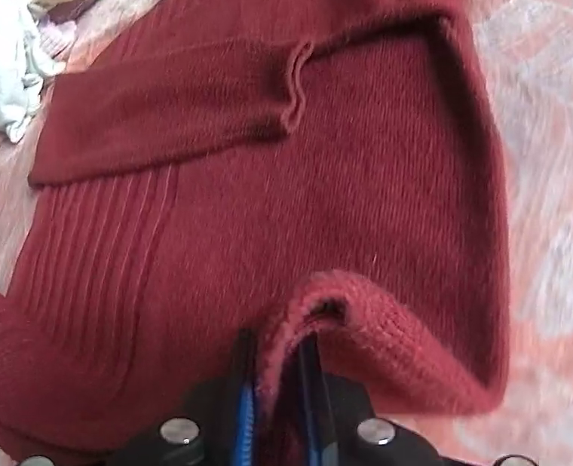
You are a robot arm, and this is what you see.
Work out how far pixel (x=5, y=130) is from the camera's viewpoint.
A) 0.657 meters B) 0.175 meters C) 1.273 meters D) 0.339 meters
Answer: A)
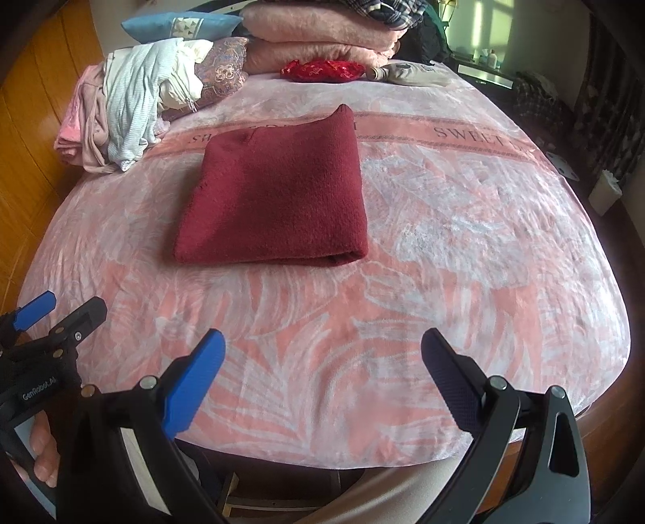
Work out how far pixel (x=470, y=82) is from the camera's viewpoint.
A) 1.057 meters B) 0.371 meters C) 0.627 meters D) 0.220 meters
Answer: A)
